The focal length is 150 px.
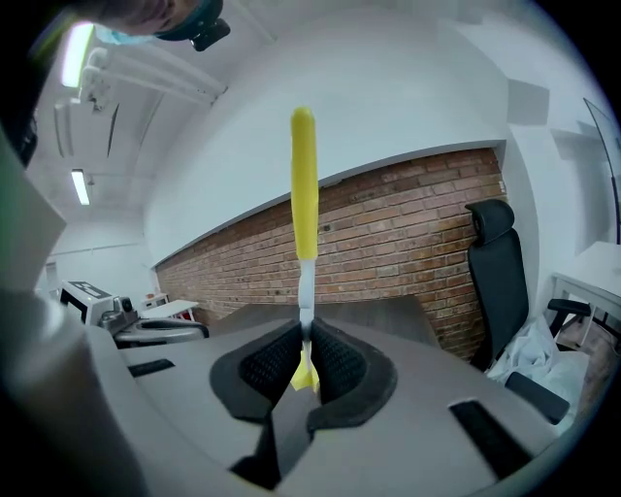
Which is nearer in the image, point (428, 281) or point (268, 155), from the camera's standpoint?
point (428, 281)

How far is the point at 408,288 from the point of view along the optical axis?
2.161 ft

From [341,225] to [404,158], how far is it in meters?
0.449

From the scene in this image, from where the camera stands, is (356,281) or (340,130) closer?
(340,130)

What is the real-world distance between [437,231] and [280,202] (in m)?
0.853

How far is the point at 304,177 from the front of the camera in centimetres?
8.1

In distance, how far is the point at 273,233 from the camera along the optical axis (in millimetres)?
956

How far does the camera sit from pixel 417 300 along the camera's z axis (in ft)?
1.904

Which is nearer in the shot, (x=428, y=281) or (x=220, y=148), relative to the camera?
(x=428, y=281)

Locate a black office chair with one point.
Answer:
[491,261]

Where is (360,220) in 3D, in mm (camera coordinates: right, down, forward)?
(259, -127, 730)

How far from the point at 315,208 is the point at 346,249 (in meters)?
0.711

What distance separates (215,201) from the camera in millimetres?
986

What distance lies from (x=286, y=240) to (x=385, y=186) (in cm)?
64.0

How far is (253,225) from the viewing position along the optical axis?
40.17 inches

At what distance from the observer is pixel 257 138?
0.774 m

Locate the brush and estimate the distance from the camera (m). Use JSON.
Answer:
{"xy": [303, 189], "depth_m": 0.084}

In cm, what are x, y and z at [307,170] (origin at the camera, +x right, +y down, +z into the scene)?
(-0.2, -4.3, 7.9)

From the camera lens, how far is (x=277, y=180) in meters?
0.747
